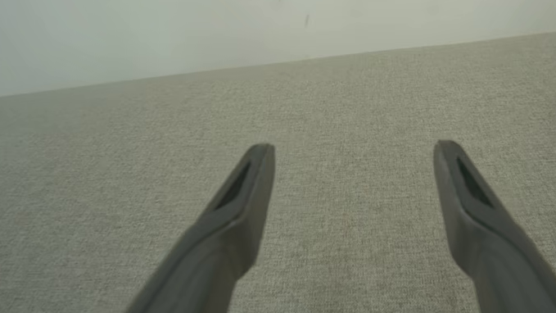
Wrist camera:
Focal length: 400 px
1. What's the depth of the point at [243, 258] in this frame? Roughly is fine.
89 mm
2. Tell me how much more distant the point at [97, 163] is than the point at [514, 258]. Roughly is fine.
245 mm
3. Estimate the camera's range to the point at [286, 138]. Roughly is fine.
286 mm
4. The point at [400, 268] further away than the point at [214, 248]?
Yes
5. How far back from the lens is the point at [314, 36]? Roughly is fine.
564 mm
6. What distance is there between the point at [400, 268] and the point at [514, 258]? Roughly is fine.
121 mm
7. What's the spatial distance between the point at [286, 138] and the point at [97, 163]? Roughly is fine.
132 mm
